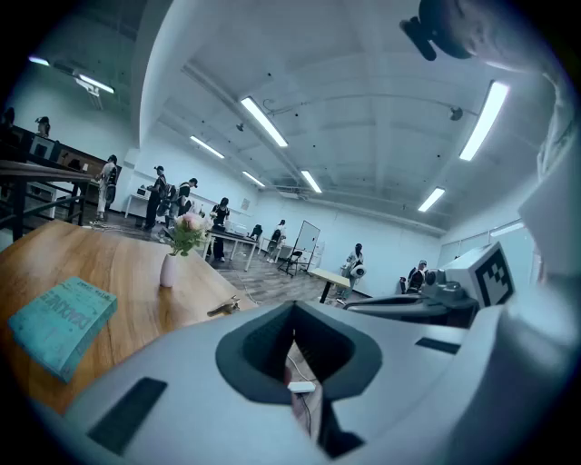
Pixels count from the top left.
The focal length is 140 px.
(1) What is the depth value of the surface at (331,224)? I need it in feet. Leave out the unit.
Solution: 16.3
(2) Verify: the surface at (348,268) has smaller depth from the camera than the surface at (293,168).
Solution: yes
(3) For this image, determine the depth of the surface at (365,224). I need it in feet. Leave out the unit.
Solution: 14.5
